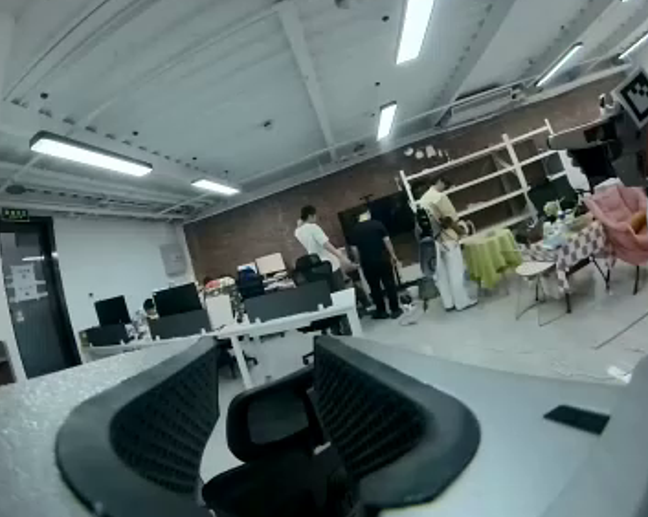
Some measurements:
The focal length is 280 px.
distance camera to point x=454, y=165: 4.70 m
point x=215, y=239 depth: 5.03 m
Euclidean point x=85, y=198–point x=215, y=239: 2.47 m
